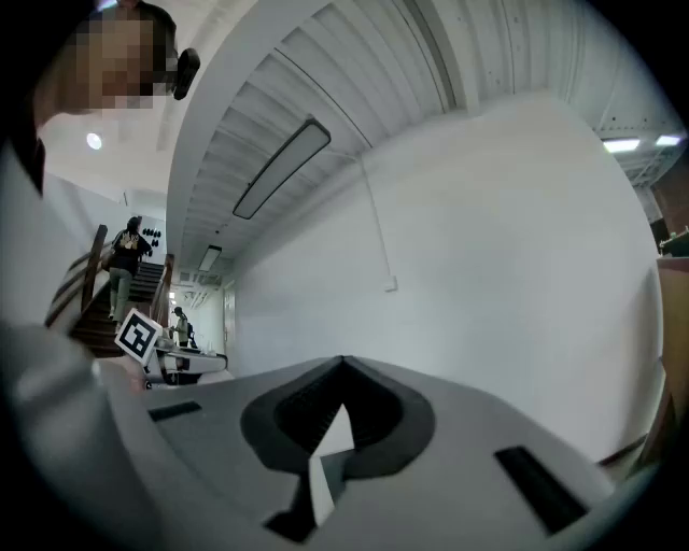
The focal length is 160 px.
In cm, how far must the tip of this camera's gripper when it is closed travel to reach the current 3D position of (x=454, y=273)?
91.2

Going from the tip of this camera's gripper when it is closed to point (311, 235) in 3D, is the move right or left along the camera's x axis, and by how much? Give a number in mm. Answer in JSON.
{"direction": "left", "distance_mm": 327}

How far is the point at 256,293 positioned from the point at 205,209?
50.58 inches

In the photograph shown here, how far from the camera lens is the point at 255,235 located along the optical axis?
2333mm

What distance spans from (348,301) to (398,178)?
39.35 inches

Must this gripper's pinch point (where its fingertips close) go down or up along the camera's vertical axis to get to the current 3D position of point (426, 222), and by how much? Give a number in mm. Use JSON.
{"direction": "up", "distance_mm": 373}

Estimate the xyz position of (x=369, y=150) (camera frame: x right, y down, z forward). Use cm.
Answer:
(22.3, -115.3, 129.7)

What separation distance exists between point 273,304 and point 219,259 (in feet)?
6.884

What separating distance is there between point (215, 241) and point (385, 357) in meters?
2.927

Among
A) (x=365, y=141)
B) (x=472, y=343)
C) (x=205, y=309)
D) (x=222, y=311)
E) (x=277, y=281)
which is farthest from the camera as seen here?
(x=205, y=309)

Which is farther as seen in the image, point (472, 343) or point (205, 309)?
point (205, 309)

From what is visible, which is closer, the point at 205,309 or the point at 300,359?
the point at 300,359

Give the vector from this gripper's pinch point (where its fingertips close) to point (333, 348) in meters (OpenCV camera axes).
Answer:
(-0.090, 0.521, 1.081)

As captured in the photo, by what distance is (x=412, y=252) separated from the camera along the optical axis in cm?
95.3

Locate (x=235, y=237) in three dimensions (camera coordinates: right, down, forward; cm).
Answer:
(-175.5, -57.9, 226.7)

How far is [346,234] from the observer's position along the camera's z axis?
4.235ft

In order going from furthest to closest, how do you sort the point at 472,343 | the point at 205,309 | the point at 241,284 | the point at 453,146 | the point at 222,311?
the point at 205,309 → the point at 222,311 → the point at 241,284 → the point at 453,146 → the point at 472,343

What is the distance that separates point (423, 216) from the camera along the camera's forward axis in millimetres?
941

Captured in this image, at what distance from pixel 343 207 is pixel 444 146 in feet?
3.037

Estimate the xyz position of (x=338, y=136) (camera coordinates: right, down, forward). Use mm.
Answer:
(-64, -1206, 1176)

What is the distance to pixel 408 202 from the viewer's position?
1.014 meters

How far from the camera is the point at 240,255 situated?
2717 millimetres

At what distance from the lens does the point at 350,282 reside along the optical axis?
1.192 meters

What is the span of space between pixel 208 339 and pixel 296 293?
4.394 m

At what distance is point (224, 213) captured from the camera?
68.41 inches

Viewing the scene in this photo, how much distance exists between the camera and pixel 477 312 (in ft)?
2.272

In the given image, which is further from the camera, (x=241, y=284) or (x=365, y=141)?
(x=241, y=284)
